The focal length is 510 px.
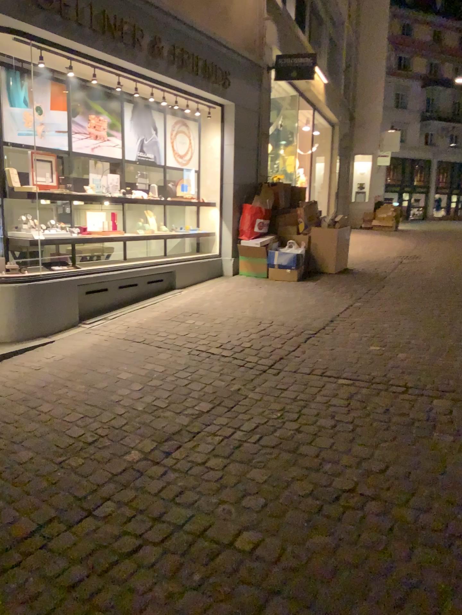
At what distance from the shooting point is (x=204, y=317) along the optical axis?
4863mm

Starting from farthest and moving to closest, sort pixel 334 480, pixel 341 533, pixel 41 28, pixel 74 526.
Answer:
1. pixel 41 28
2. pixel 334 480
3. pixel 74 526
4. pixel 341 533

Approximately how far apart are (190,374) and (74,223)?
2209mm

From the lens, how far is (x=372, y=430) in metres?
2.66

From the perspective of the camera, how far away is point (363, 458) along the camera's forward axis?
2400mm

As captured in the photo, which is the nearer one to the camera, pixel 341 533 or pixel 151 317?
pixel 341 533

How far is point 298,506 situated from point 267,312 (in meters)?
2.99

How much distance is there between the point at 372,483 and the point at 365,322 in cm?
255

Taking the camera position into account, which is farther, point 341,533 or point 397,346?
point 397,346

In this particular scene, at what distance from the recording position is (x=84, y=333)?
4449mm

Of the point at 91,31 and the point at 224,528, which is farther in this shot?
the point at 91,31

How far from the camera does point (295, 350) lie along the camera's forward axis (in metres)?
3.99

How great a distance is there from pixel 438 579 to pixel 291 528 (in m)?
0.54

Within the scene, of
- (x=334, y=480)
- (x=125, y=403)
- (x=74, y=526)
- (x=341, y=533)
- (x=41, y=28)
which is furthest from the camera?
(x=41, y=28)

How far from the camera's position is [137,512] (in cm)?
216

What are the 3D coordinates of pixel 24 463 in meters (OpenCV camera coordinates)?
(-1.03, 0.81, 2.54)

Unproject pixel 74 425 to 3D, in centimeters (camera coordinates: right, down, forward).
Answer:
(-89, 71, 290)

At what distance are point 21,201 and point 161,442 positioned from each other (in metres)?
2.87

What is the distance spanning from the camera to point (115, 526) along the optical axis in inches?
81.9

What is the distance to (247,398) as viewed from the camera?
319cm

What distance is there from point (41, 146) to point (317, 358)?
3.10 metres

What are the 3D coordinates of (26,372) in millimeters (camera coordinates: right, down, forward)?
(-1454, 513, 3633)

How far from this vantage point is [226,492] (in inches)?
88.0
